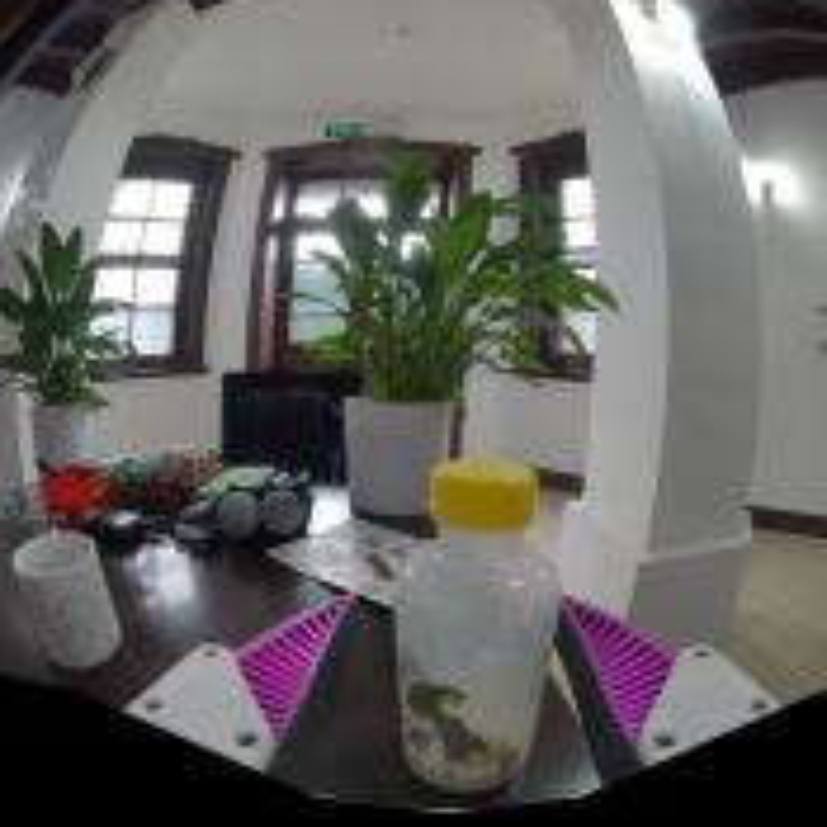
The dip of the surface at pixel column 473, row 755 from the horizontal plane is 89°.
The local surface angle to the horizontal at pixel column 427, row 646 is 87°.
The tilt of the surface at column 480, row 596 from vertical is 29°.
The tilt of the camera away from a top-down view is 85°.
